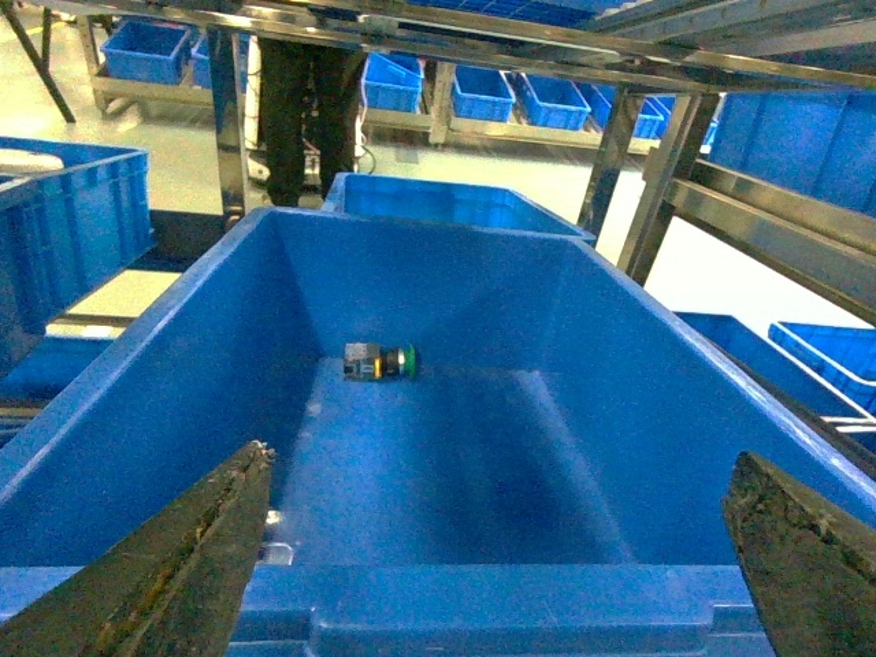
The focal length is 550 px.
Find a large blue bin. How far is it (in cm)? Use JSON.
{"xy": [360, 195], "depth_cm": 97.3}
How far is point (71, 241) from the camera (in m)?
0.685
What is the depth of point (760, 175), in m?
0.898
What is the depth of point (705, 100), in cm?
88.0
